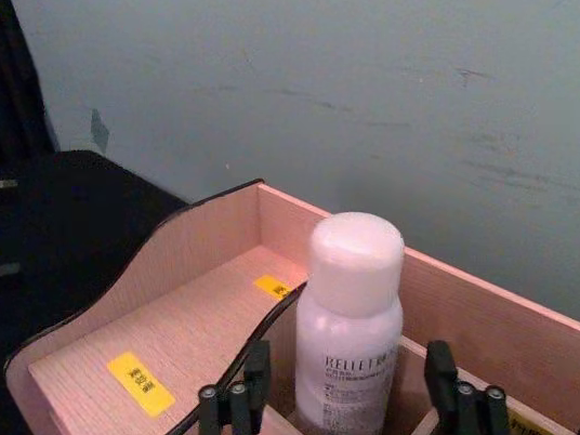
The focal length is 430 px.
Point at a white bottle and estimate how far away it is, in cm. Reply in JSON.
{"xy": [348, 306], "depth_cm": 15.8}
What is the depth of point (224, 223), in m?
0.308
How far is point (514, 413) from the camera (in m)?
0.169
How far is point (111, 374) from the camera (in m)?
0.230
